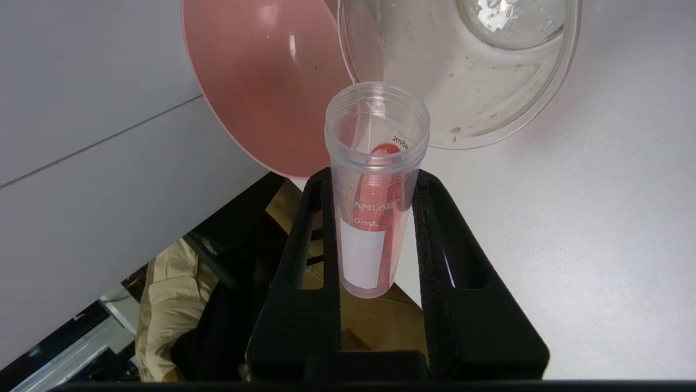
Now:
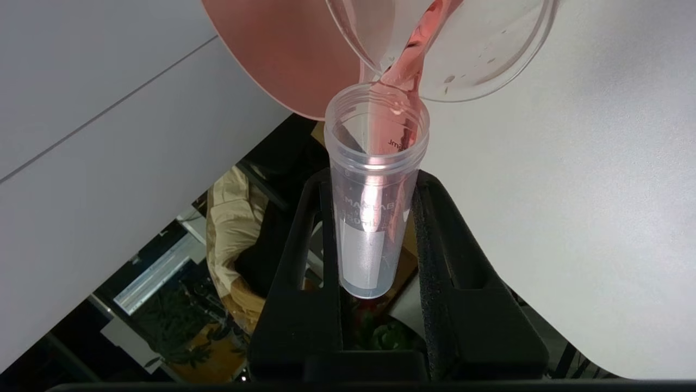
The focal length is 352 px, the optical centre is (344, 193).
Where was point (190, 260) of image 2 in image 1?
[108, 349]
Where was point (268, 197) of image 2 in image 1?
[217, 275]
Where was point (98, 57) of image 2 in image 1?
[67, 105]
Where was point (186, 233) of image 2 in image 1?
[108, 316]
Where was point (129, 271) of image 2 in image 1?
[22, 368]
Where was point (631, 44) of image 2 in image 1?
[584, 125]
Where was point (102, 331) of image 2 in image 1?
out of view
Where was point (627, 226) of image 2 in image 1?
[591, 293]
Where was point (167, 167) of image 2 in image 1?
[112, 231]
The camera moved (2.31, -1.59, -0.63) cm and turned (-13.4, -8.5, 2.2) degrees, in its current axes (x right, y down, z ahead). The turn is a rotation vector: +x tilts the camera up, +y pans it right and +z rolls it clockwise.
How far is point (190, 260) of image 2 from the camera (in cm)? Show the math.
Same point in image 1: (108, 349)
Lens distortion: small
Without the rotation = (108, 349) rotated by (13.4, 8.5, -2.2) degrees = (194, 257)
Shift in x = 194 - 190 = 4 px, too small to triangulate
Depth ≈ 299.6 cm
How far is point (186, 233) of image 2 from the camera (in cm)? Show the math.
Same point in image 1: (108, 316)
Lens distortion: small
Without the rotation = (108, 316) rotated by (13.4, 8.5, -2.2) degrees = (190, 230)
Shift in x = 190 - 186 = 4 px, too small to triangulate
Depth ≈ 312.5 cm
